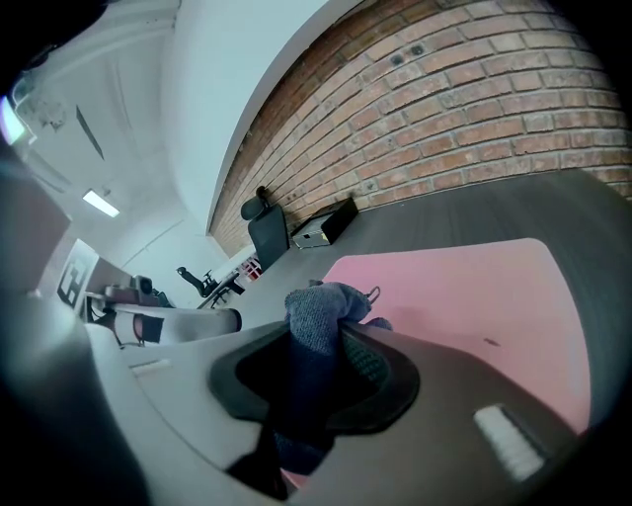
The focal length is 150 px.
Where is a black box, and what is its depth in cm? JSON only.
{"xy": [323, 227], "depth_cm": 50.2}
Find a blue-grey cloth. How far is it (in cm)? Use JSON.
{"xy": [317, 308], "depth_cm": 9.3}
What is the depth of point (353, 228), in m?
0.541
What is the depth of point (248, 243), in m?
1.899
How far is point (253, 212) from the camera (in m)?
1.001
